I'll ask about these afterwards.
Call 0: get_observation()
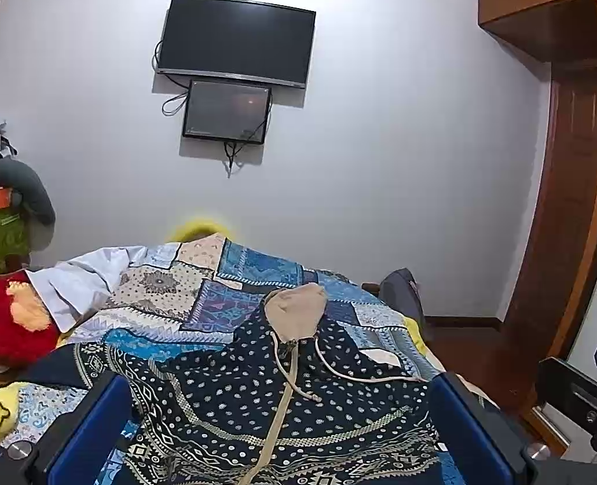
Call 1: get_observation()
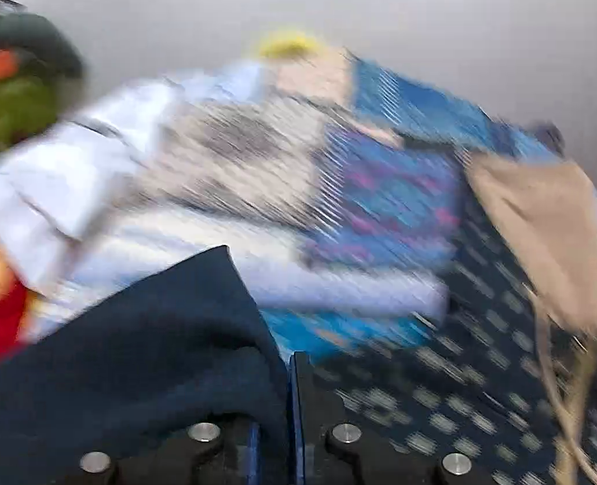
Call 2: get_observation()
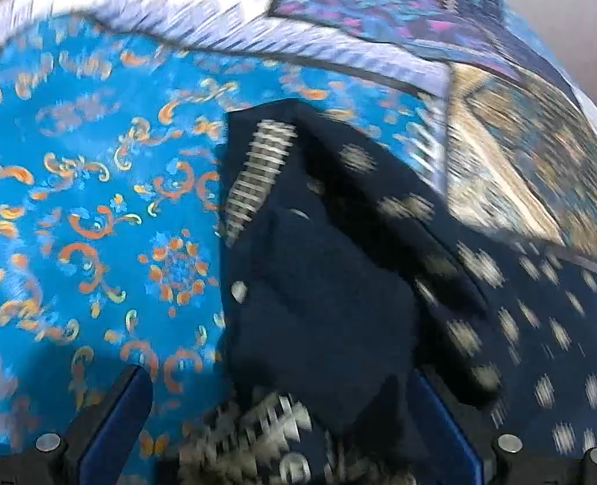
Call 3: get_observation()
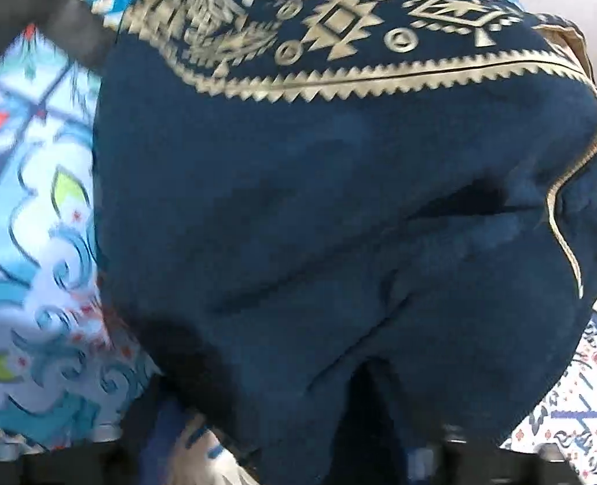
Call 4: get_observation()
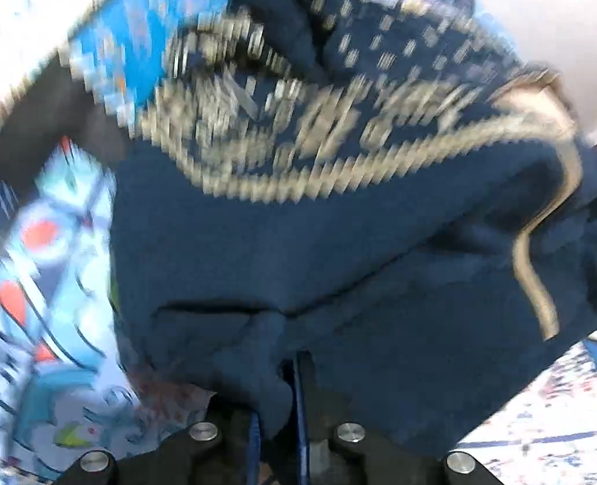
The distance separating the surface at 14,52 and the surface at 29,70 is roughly 0.6 inches.
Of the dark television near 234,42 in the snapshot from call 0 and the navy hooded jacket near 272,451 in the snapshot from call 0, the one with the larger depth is the dark television.
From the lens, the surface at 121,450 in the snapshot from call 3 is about 2.6 inches away.
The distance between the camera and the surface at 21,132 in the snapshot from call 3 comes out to 5.0 inches.
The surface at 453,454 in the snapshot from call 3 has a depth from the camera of 2.7 inches.
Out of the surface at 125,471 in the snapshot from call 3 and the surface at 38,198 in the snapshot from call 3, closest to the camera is the surface at 125,471 in the snapshot from call 3.
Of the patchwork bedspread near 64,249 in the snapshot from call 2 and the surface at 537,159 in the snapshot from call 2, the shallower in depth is the patchwork bedspread near 64,249 in the snapshot from call 2.
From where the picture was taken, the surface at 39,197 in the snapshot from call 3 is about 5.0 inches away.
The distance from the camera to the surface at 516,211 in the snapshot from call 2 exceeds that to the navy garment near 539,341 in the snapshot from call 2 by 2.6 inches.
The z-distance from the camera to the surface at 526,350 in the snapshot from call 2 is 5.2 inches.
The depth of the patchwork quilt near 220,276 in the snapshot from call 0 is 40.7 inches.
